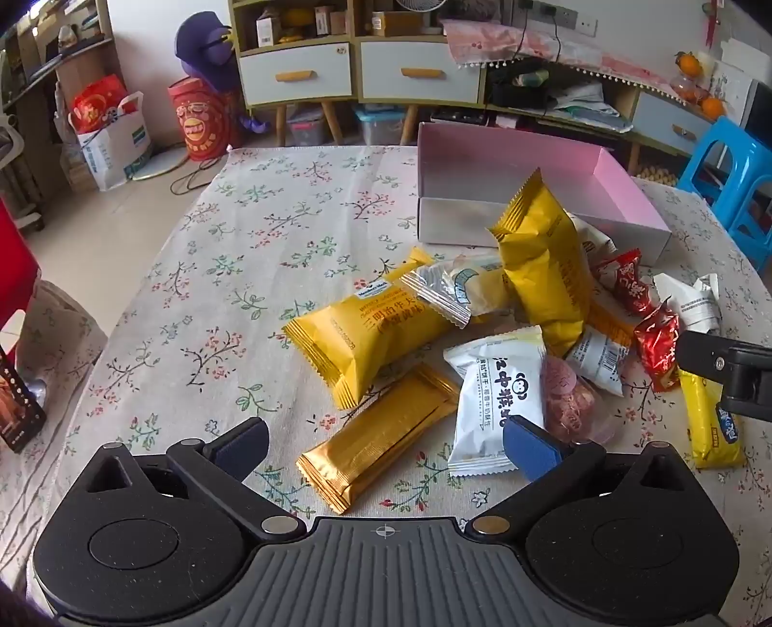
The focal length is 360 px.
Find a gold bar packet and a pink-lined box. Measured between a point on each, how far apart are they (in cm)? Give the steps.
Gold bar packet: pixel (344, 464), depth: about 18.5 cm
Pink-lined box: pixel (473, 170), depth: about 39.2 cm
Offset in the image plane: about 29.4 cm
Depth offset = 39.2 - 18.5 = 20.7 cm
Distance = sqrt(offset in the image plane^2 + depth offset^2) = sqrt(29.4^2 + 20.7^2) = 36.0 cm
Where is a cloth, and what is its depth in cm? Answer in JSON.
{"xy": [290, 229], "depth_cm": 33.5}
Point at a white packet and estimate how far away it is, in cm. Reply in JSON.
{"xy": [500, 386], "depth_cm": 19.1}
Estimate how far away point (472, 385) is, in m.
0.200
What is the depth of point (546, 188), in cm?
20.2
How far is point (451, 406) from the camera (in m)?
0.211
